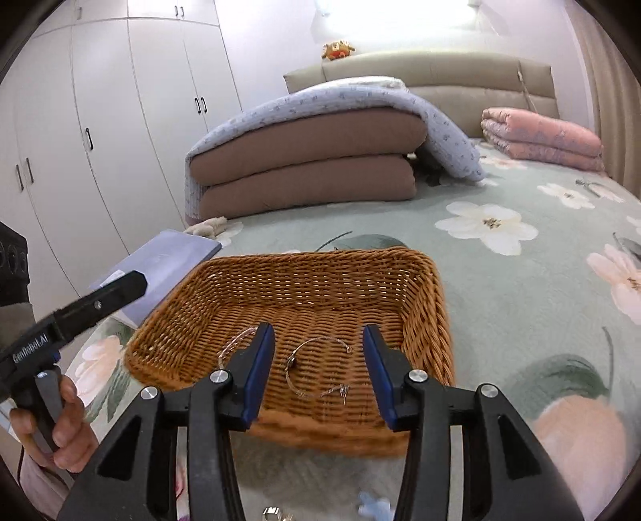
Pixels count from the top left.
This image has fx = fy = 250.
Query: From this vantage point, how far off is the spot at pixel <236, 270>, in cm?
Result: I'd say 29.9 cm.
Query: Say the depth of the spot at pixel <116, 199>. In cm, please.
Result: 87.7 cm.
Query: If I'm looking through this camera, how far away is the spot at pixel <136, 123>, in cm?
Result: It's 88.9 cm away.
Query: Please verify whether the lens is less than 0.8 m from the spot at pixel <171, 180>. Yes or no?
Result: no
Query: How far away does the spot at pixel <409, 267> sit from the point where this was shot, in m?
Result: Roughly 0.225 m.
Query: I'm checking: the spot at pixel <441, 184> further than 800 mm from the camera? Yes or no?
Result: no
